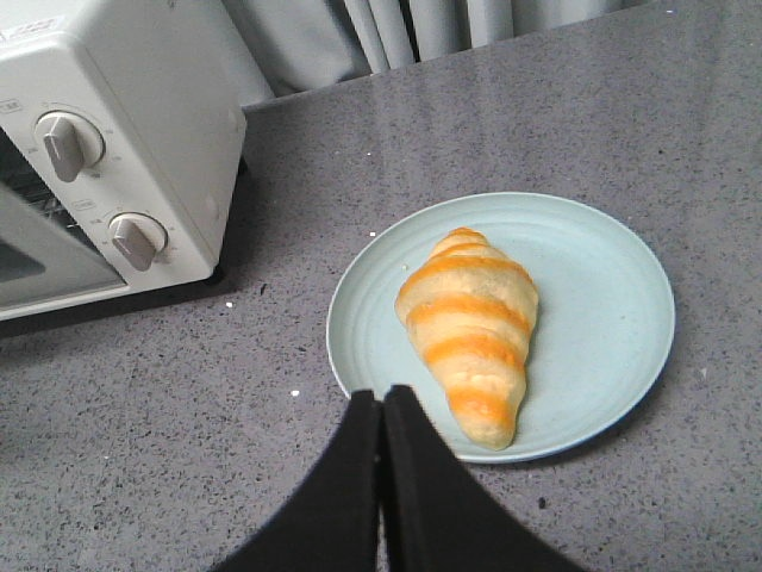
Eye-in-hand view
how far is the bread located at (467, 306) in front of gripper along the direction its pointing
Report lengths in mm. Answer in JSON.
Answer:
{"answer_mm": 195}
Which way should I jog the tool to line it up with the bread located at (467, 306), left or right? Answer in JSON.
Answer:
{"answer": "right"}
